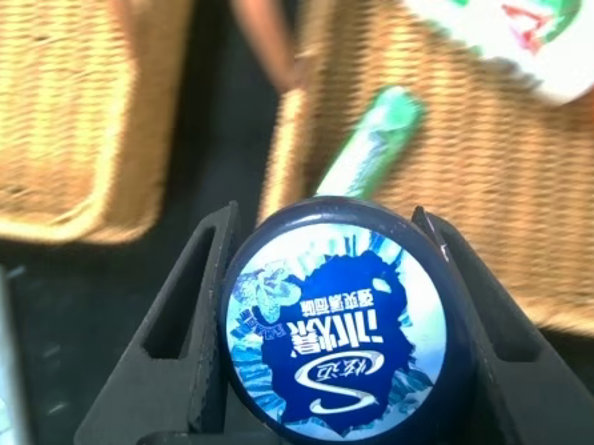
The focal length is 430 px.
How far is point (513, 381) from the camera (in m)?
0.07
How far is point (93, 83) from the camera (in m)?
0.28
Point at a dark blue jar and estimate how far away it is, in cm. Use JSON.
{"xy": [349, 352], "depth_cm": 7.7}
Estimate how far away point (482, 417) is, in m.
0.07
